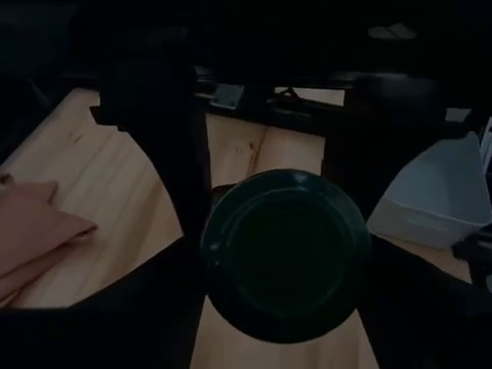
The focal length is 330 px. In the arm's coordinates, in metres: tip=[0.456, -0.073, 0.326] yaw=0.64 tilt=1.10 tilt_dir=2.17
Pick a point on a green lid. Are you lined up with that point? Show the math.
Green lid: at (286, 251)
Spot straight below the gripper: (277, 245)
Gap right in the image ≈ -0.002 m
Gap up in the image ≈ -0.016 m
Image right, in the arm's axes = (cos(yaw), sin(yaw)) = (cos(0.64), sin(0.64)) = (0.802, 0.597)
Image up, in the arm's axes = (-sin(yaw), cos(yaw)) = (-0.597, 0.802)
Move = gap right × image right + gap up × image up = -0.002 × (0.802, 0.597) + (-0.016) × (-0.597, 0.802) = (0.008, -0.014) m
Target = tip + move = (0.456, -0.073) + (0.008, -0.014) = (0.464, -0.087) m
Length of the move = √(0.008² + (-0.014)²) = 0.016 m
Lined up (within 0.02 m)? 0.016 < 0.02, so yes
